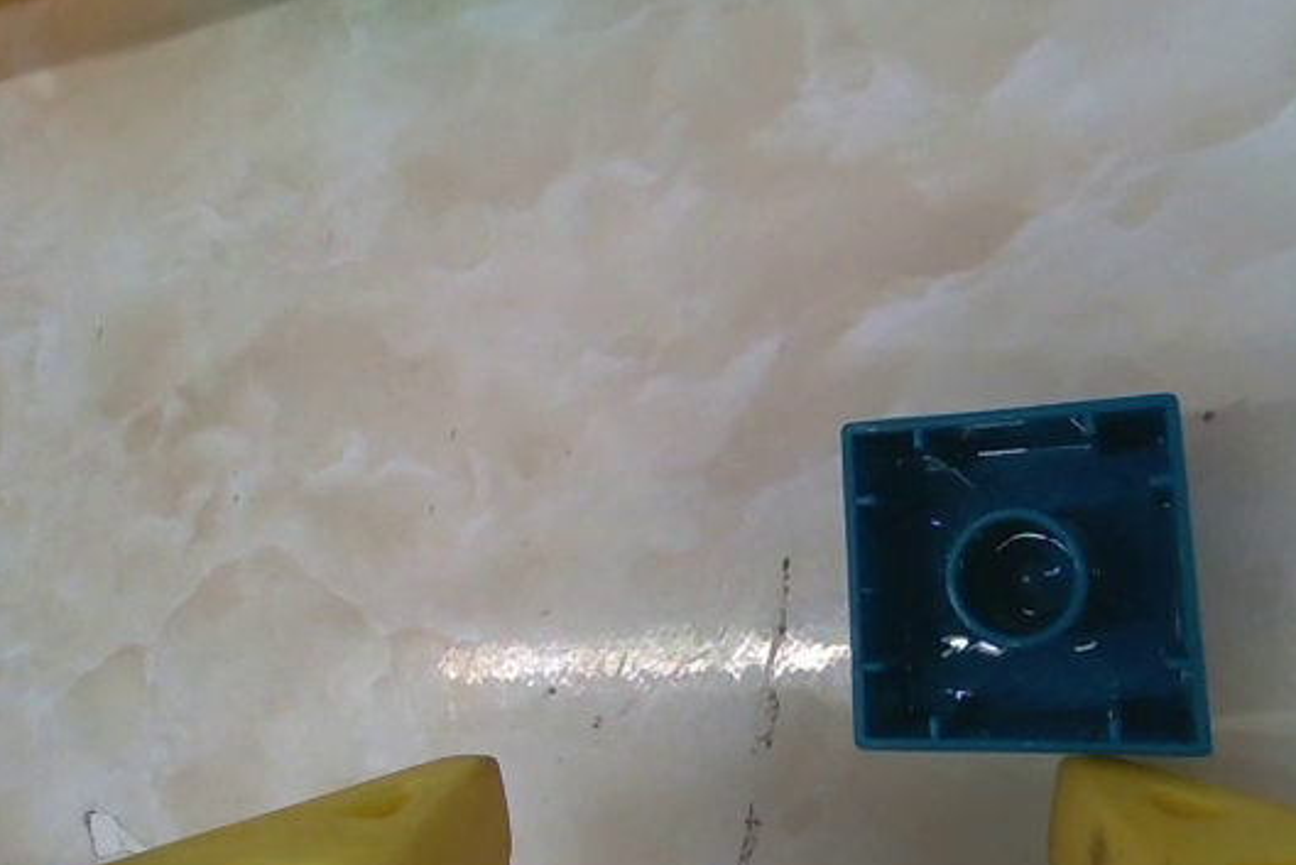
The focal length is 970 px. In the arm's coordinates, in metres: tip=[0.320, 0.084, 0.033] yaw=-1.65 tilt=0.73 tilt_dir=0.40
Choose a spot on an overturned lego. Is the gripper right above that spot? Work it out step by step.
Overturned lego: pixel (1025, 574)
Spot straight below the gripper: (853, 771)
Gap right in the image ≈ 0.023 m
Gap up in the image ≈ 0.022 m
Image right, in the arm's axes = (cos(yaw), sin(yaw)) = (cos(-1.65), sin(-1.65)) = (-0.079, -0.997)
Image up, in the arm's axes = (-sin(yaw), cos(yaw)) = (0.997, -0.079)
Move = gap right × image right + gap up × image up = 0.023 × (-0.079, -0.997) + 0.022 × (0.997, -0.079) = (0.020, -0.025) m
New position = tip + move = (0.320, 0.084) + (0.020, -0.025) = (0.340, 0.059) m
Length of the move = √(0.020² + (-0.025)²) = 0.032 m
Lined up (within 0.02 m)? 0.032 ≥ 0.02, so no
